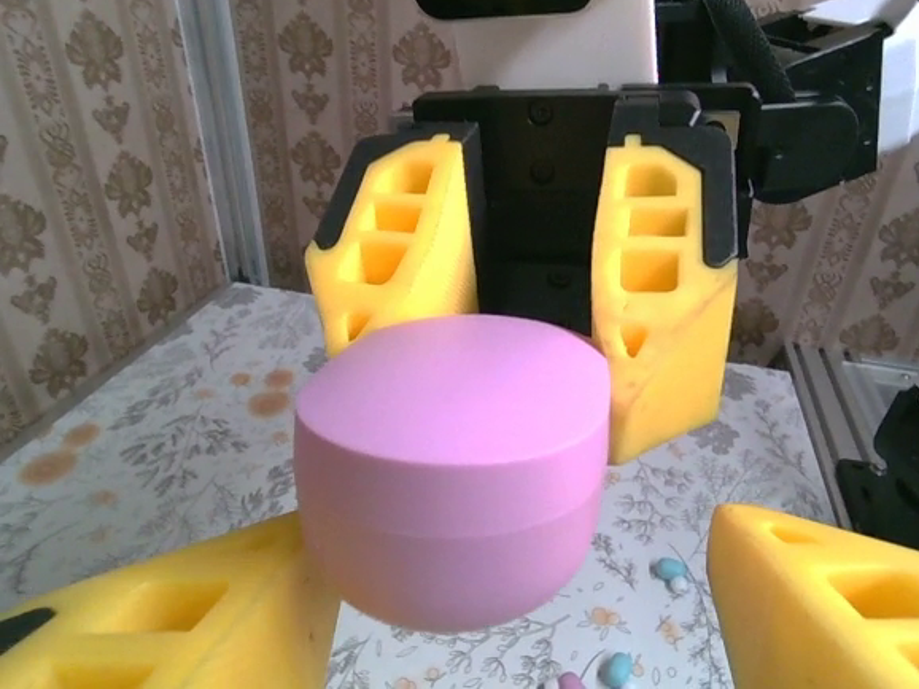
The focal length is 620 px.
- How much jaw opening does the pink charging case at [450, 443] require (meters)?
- ~0.035 m
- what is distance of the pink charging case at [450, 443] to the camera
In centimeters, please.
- ~6.4 cm
